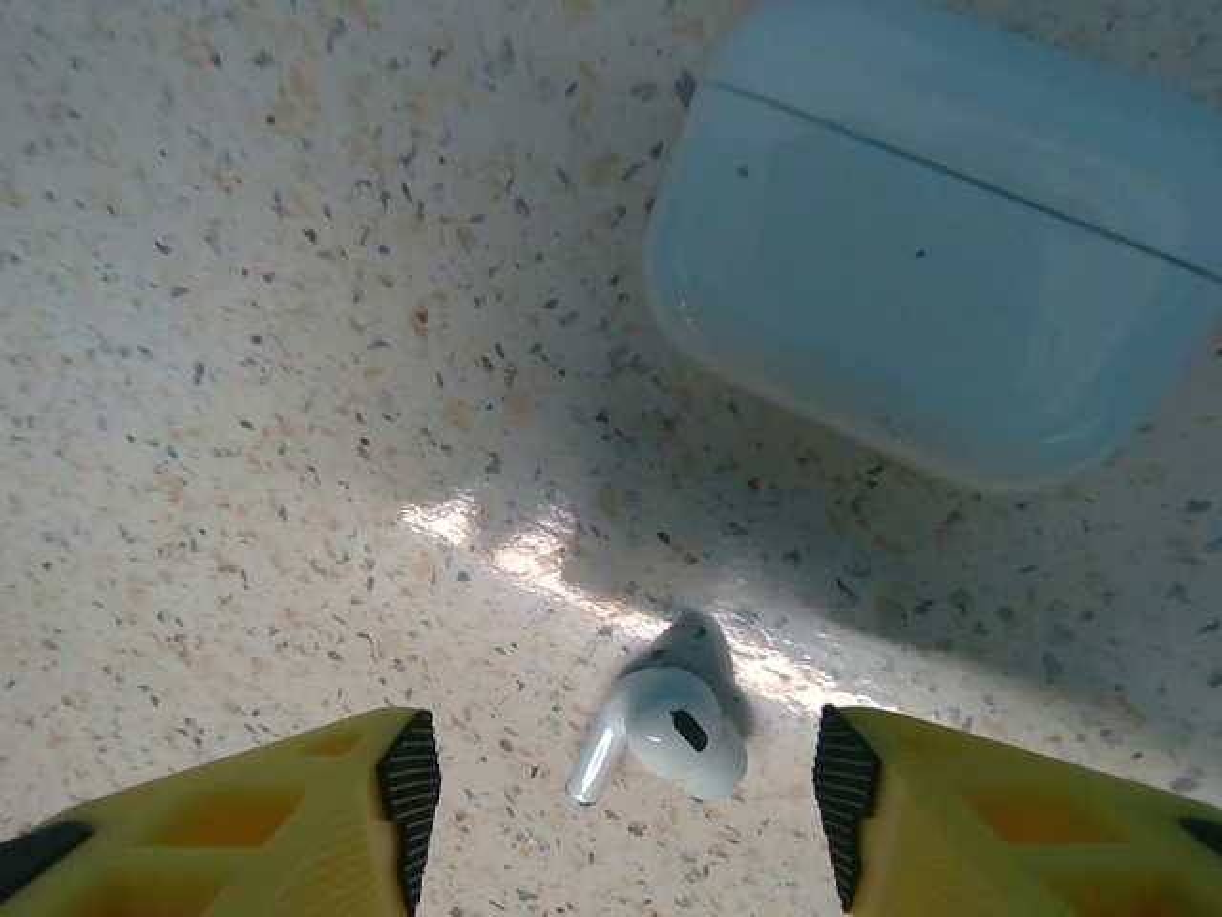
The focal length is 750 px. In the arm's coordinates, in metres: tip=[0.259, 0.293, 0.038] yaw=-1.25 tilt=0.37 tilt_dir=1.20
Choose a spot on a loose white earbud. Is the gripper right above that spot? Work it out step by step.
Loose white earbud: pixel (659, 736)
Where the gripper would land: (658, 678)
Gap right in the image ≈ 0.001 m
Gap up in the image ≈ -0.007 m
Image right, in the arm's axes = (cos(yaw), sin(yaw)) = (cos(-1.25), sin(-1.25)) = (0.315, -0.949)
Image up, in the arm's axes = (-sin(yaw), cos(yaw)) = (0.949, 0.315)
Move = gap right · image right + gap up · image up = 0.001 · (0.315, -0.949) + (-0.007) · (0.949, 0.315) = (-0.006, -0.003) m
New position = tip + move = (0.259, 0.293) + (-0.006, -0.003) = (0.253, 0.290) m
Distance to move = √((-0.006)² + (-0.003)²) = 0.007 m
Lined up (within 0.02 m)? 0.007 < 0.02, so yes
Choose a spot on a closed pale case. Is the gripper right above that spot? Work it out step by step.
Closed pale case: pixel (936, 249)
Where the gripper would land: (658, 678)
Gap right in the image ≈ 0.032 m
Gap up in the image ≈ 0.059 m
Image right, in the arm's axes = (cos(yaw), sin(yaw)) = (cos(-1.25), sin(-1.25)) = (0.315, -0.949)
Image up, in the arm's axes = (-sin(yaw), cos(yaw)) = (0.949, 0.315)
Move = gap right · image right + gap up · image up = 0.032 · (0.315, -0.949) + 0.059 · (0.949, 0.315) = (0.066, -0.012) m
New position = tip + move = (0.259, 0.293) + (0.066, -0.012) = (0.325, 0.281) m
Distance to move = √(0.066² + (-0.012)²) = 0.067 m
Lined up (within 0.02 m)? 0.067 ≥ 0.02, so no
